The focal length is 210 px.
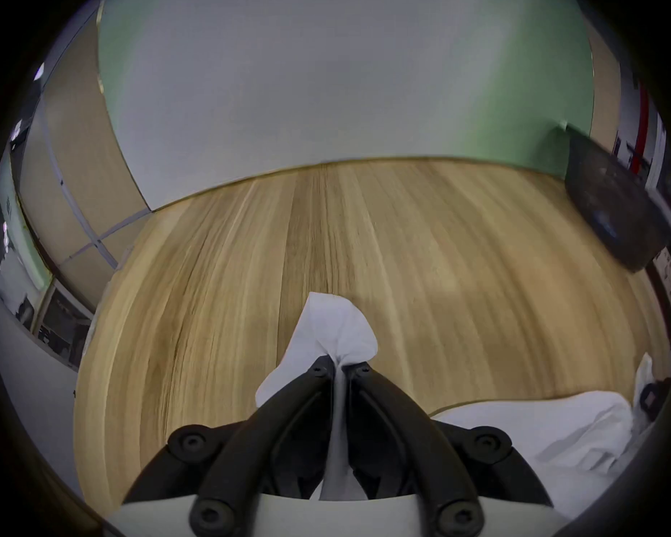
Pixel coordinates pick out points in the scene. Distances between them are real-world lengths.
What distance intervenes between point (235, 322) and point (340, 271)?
10.7 cm

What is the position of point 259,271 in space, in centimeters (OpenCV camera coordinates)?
(-7.7, 0.3, 20.0)

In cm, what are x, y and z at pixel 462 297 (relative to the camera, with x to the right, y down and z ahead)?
(11.1, 2.6, 15.6)

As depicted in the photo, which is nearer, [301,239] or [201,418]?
[201,418]

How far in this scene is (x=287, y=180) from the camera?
1.049ft

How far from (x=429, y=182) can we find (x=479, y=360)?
259 mm

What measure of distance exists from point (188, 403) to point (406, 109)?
1.494 ft

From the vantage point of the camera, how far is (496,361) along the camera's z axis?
116 millimetres

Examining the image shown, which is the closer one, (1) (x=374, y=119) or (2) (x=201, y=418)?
(2) (x=201, y=418)

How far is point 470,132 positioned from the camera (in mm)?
268

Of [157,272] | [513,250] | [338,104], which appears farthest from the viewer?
[338,104]

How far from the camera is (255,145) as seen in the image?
11.26 inches

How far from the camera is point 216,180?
32.1cm

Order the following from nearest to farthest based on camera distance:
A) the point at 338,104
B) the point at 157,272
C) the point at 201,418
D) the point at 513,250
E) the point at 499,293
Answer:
the point at 201,418
the point at 499,293
the point at 513,250
the point at 157,272
the point at 338,104

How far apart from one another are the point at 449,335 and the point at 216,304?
21.0cm

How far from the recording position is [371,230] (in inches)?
8.63

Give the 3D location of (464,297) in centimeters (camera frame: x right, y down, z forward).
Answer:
(11.3, 2.5, 15.6)

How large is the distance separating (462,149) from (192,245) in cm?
48.2

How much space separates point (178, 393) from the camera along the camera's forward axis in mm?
121

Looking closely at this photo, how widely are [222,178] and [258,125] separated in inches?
4.74

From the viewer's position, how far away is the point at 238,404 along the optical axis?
120mm

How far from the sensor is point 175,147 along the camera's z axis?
25.5 centimetres
